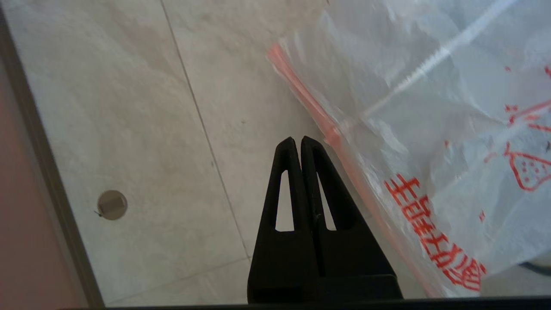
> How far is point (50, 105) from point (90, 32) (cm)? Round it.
16 centimetres.
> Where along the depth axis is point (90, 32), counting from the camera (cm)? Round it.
53 centimetres.
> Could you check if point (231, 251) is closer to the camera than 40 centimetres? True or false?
False.
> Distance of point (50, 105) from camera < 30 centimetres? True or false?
False.
